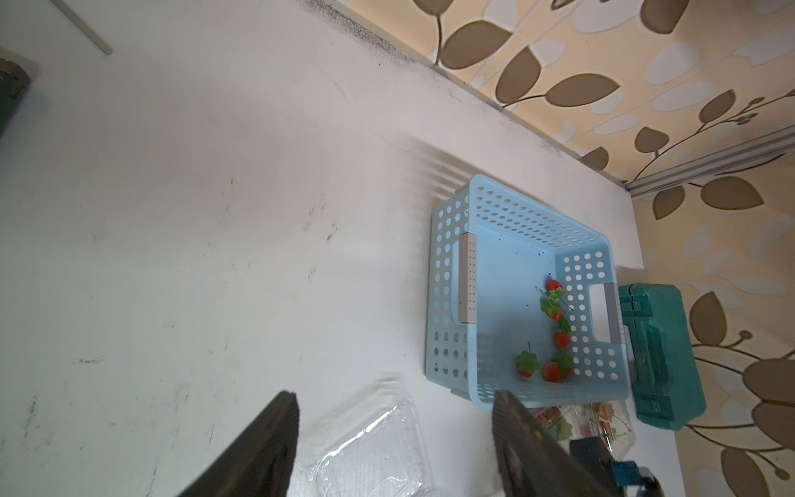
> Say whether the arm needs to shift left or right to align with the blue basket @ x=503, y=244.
Right.
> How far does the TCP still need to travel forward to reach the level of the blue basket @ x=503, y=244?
About 31 centimeters.
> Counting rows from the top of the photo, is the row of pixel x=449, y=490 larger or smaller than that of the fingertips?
Larger.
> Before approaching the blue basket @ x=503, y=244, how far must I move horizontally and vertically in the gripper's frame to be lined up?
16 centimeters to the right; 10 centimeters down.
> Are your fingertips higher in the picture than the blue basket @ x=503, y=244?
No.
